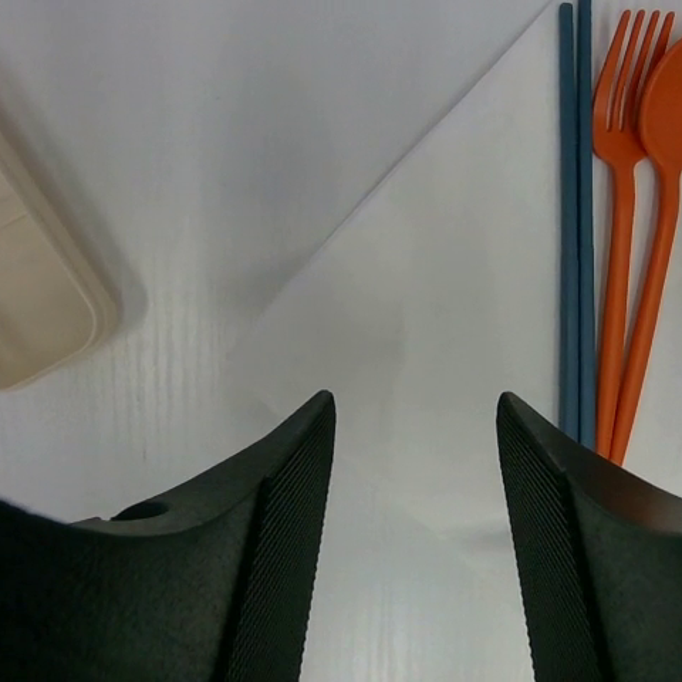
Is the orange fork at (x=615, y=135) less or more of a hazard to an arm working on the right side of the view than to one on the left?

more

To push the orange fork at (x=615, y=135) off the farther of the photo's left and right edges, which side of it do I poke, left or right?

right

